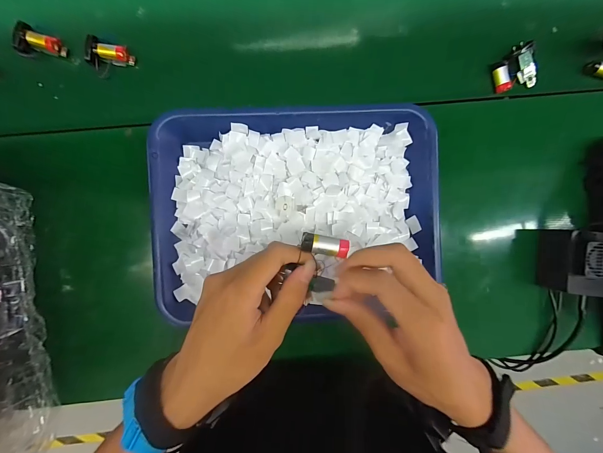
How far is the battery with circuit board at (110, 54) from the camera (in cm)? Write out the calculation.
Edge pixels: (84, 47), (136, 65)
Actual size ≈ 6.5 cm
Apparent size = √((136 − 84)² + (65 − 47)²) = 55 px
Focal length ≈ 280 px
Distance = focal length × actual size / apparent size = 280 × 6.5 / 55 = 33.1 cm
